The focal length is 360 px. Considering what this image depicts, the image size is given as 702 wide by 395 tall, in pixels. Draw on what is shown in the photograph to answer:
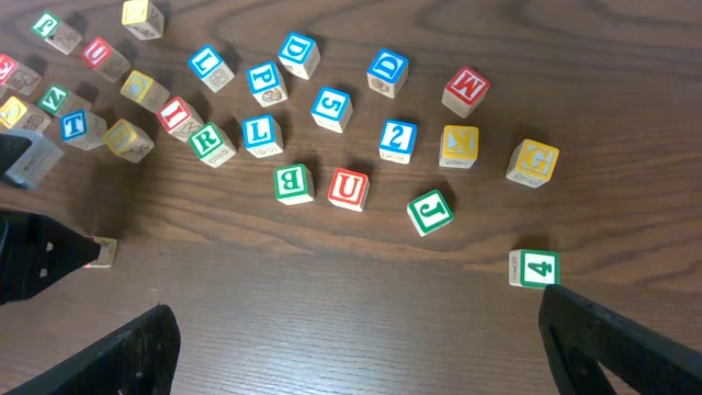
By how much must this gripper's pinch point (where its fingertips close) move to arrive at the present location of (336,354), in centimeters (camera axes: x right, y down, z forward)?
(-1.0, 11.0, 22.9)

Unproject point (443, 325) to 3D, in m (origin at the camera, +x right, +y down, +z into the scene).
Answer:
(0.086, 0.116, 0.317)

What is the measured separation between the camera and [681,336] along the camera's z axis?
11.47 inches

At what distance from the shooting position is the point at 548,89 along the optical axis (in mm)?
349

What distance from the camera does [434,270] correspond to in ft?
1.07

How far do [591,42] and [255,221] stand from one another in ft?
1.25

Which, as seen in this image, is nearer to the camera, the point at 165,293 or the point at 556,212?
the point at 556,212

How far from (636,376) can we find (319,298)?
0.951 ft

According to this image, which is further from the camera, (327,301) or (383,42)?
(383,42)

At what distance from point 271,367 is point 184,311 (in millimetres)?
103

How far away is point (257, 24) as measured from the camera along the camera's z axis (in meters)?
0.41

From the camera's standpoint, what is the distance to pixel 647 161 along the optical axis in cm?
32.3

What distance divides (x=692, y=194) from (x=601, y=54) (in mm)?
154

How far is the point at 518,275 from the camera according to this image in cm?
29.4

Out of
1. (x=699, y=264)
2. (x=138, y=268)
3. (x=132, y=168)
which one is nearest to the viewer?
(x=699, y=264)

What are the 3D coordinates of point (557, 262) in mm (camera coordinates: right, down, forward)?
(170, 54, 287)

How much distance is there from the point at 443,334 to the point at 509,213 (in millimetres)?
126

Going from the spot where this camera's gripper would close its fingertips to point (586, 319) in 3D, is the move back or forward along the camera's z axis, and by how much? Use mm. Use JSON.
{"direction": "back", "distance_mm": 18}

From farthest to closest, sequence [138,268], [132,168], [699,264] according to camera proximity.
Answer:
[132,168] → [138,268] → [699,264]

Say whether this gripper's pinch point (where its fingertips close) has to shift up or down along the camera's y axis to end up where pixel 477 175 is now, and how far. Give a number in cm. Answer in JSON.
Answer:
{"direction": "up", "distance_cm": 5.5}

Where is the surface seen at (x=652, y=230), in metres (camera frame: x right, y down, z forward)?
(0.268, 0.031, 0.311)

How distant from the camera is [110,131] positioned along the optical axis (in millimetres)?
370

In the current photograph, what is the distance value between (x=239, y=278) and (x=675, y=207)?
0.40 meters

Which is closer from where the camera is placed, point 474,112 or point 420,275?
point 420,275

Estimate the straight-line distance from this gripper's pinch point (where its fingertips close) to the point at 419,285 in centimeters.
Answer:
24.6

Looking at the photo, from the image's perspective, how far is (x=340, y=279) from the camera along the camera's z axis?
337mm

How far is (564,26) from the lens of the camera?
14.17 inches
